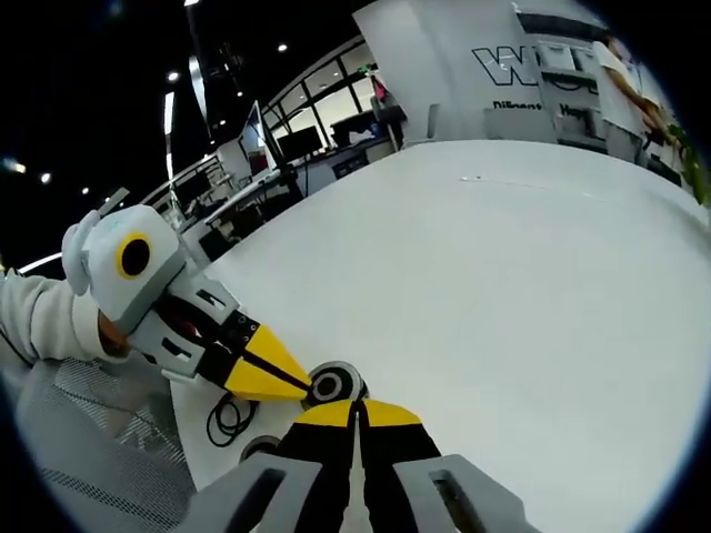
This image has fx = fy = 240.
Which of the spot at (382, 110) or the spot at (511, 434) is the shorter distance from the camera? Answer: spot at (511, 434)
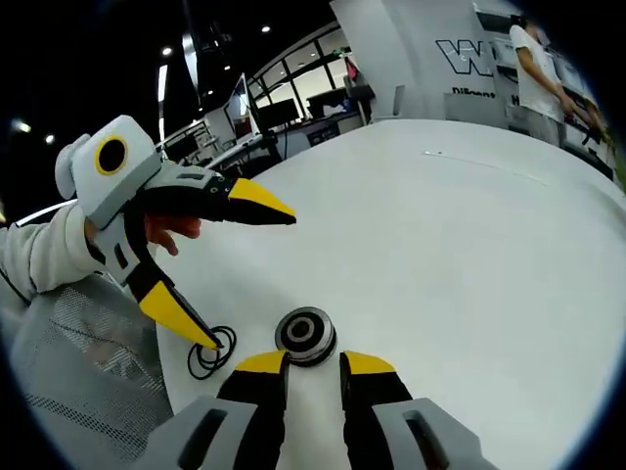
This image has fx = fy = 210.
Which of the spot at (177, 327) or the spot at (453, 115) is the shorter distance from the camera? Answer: spot at (177, 327)
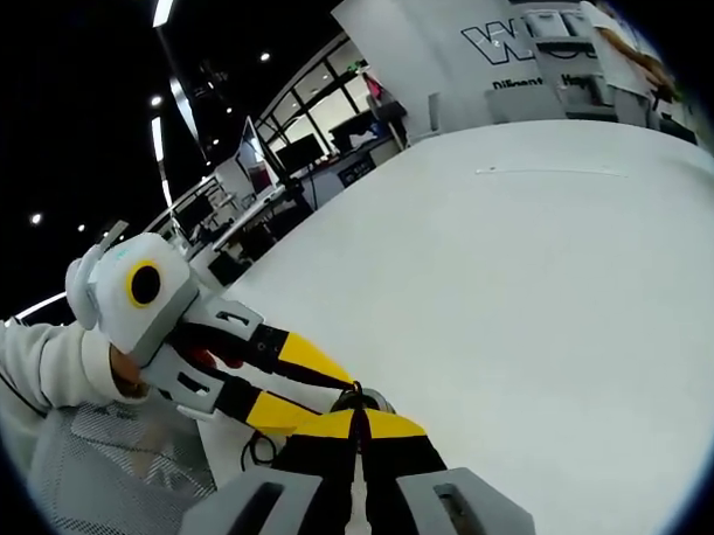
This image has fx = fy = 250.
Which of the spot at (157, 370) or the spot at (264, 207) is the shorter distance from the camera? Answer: spot at (157, 370)
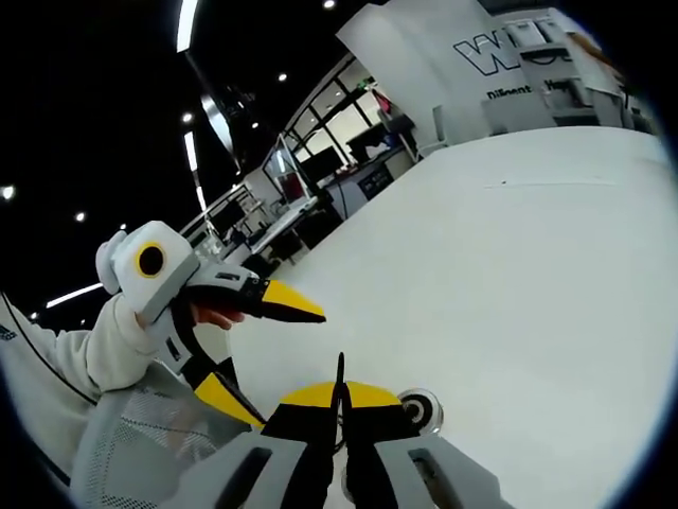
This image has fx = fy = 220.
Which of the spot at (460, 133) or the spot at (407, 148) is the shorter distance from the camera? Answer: spot at (460, 133)
